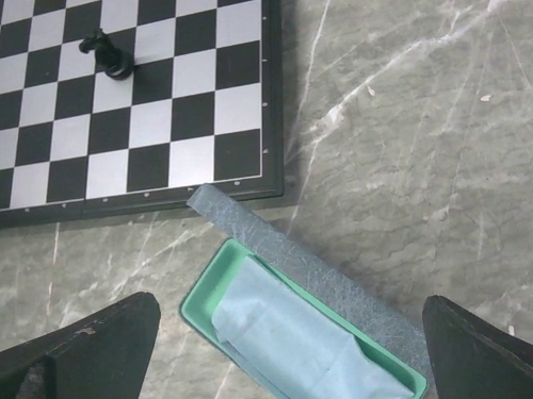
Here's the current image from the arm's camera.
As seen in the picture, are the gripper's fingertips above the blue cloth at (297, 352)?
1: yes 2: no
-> 1
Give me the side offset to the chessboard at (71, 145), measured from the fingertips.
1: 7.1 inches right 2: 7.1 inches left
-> 2
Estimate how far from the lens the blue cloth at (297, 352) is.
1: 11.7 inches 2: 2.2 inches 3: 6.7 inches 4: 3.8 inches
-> 1
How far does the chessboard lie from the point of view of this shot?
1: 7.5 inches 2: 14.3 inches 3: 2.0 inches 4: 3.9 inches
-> 2
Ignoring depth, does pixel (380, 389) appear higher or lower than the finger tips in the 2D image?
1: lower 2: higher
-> 1
